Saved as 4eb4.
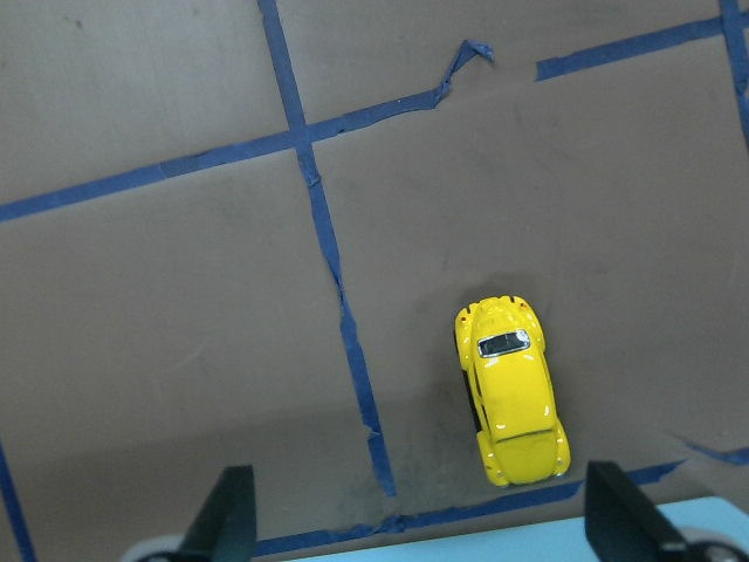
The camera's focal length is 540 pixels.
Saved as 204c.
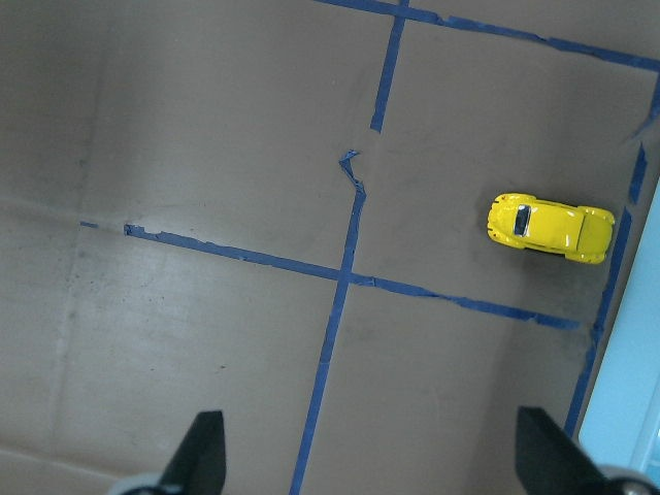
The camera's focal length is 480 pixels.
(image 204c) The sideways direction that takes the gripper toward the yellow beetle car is right.
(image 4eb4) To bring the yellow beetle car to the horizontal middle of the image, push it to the left.
